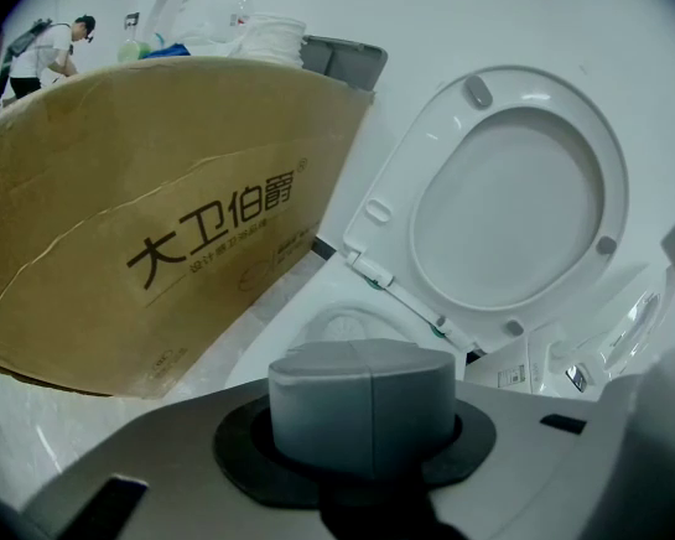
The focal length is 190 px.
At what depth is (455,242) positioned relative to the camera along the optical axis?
0.239 m

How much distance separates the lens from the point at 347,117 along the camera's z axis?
15.02 inches

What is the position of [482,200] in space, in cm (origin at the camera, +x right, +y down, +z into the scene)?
(18.6, -9.3, 19.6)

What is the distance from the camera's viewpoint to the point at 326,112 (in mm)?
315

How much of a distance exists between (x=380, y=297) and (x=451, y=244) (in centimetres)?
15.9

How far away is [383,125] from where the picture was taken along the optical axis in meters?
0.433

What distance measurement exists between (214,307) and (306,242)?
41.4 cm

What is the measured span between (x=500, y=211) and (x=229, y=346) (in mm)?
727

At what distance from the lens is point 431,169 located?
0.199m

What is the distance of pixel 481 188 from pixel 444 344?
0.967 feet

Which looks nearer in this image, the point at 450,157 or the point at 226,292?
the point at 450,157

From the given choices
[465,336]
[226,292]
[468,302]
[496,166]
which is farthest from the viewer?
[226,292]

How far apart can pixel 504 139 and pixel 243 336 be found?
2.478 ft

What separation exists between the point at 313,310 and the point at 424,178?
0.243 metres

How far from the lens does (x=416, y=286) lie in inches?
12.09

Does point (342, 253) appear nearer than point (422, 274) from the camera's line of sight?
No

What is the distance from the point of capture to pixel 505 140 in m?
0.148

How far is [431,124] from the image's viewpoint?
173mm

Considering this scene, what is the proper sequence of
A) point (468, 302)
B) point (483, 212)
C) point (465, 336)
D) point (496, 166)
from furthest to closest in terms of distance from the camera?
point (465, 336)
point (468, 302)
point (483, 212)
point (496, 166)

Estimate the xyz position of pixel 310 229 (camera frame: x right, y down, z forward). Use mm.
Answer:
(-101, -149, 686)

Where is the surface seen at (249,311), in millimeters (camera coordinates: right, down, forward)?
(-307, 142, 618)

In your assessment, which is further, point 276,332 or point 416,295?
point 416,295

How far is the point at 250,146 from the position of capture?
24.3cm
